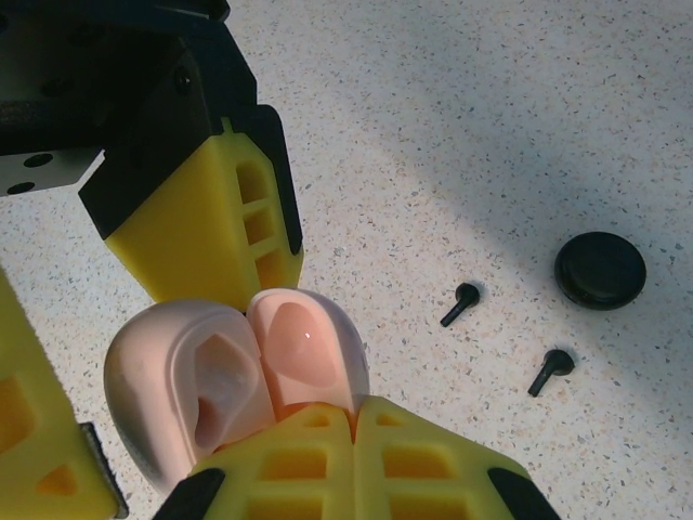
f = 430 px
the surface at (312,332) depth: 8.6 cm.
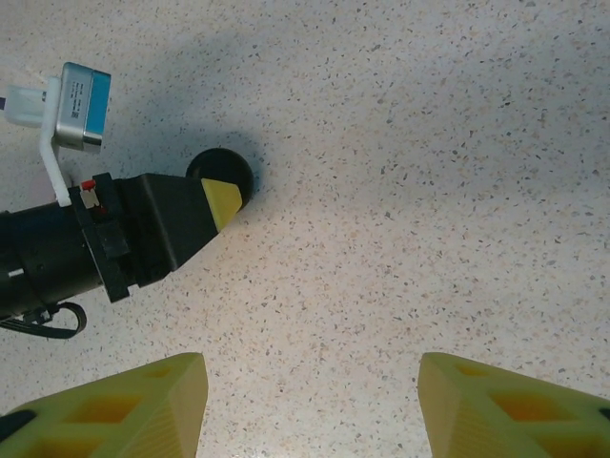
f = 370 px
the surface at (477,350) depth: 21.9 cm.
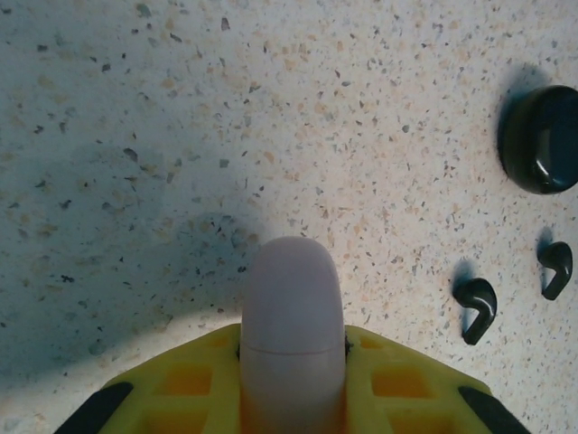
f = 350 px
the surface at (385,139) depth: 13.3 cm.
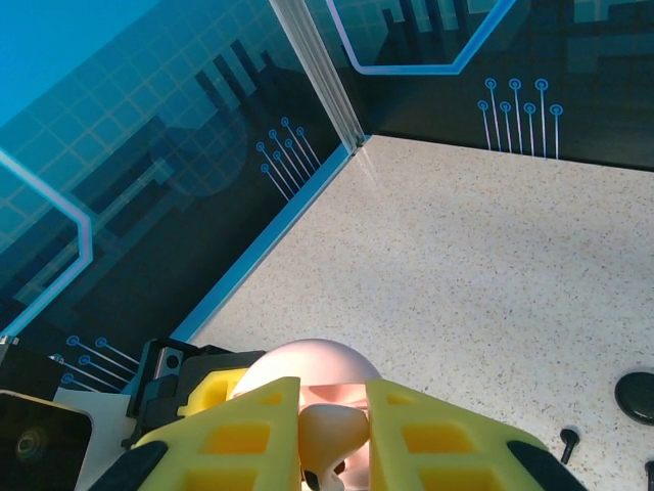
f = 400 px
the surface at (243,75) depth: 70.8 cm.
